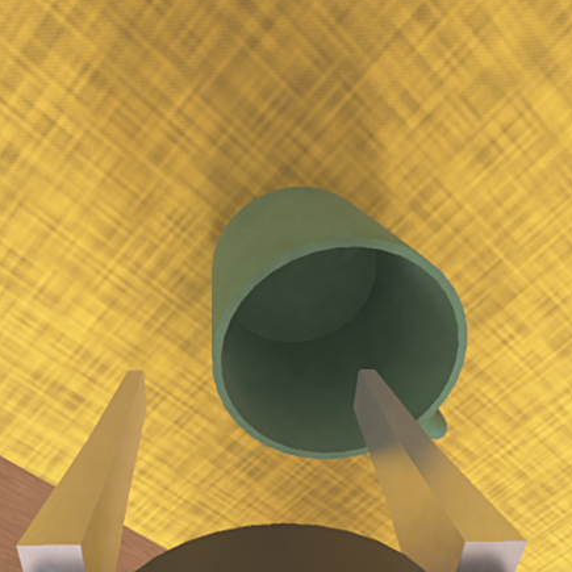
<question>Based on this wrist cam shot, is the surface at (x=282, y=362) left of where the TCP is now? Return JSON.</question>
<answer>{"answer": false}</answer>
<question>Operator check: the mug left or right of TCP? Return JSON.</question>
<answer>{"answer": "right"}</answer>
<question>I want to point straight at the surface at (x=250, y=182). In my camera view, up or down? Return JSON.</question>
<answer>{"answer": "up"}</answer>
